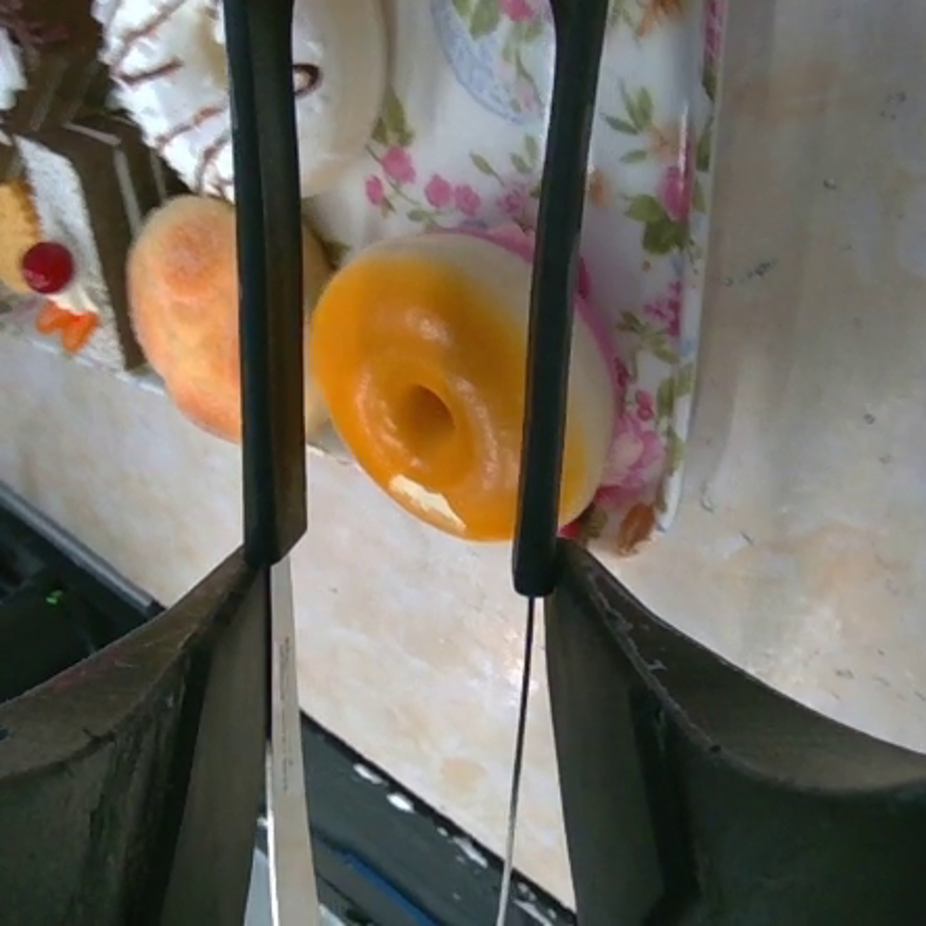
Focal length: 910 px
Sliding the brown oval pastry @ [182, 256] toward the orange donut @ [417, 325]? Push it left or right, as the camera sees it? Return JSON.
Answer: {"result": "right"}
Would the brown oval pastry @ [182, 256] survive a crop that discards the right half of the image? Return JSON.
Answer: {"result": "yes"}
